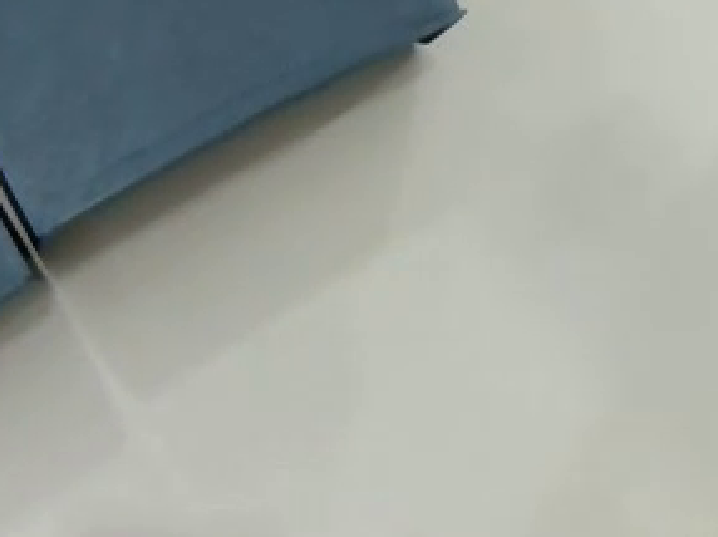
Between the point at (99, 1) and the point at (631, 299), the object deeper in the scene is the point at (631, 299).
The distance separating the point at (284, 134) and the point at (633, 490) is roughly 24 cm.
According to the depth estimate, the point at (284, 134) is 44 cm from the camera.
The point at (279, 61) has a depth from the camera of 38 cm.
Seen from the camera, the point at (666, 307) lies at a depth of 44 cm.
